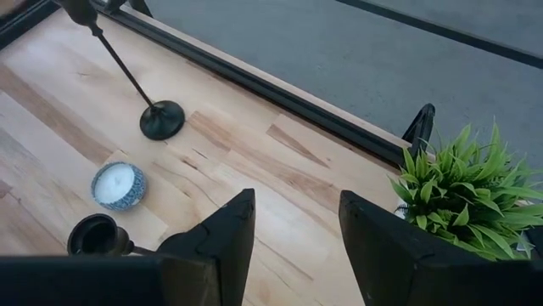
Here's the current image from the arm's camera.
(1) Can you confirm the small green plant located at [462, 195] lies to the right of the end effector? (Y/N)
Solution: Y
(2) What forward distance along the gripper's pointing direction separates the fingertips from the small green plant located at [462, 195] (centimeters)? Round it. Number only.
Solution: 9
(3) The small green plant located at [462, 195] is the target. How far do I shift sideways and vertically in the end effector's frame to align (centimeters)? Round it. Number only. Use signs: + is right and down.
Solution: 14, 5
